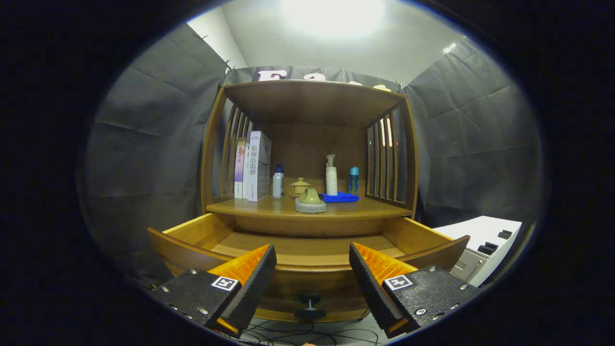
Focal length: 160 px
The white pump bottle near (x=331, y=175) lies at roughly 593 millimeters from the camera.
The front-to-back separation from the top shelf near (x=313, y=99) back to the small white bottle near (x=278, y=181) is 97 millimeters.
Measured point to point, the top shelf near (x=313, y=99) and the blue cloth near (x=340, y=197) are 381 millimeters apart.
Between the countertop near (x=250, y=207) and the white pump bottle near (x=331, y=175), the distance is 334 millimeters.
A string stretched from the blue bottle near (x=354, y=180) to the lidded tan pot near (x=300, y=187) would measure 213 millimeters.
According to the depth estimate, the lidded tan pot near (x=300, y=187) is 551 millimeters from the camera.
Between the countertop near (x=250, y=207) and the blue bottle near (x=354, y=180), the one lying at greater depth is the blue bottle.
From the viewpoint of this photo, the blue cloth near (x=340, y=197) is 518 millimeters away.
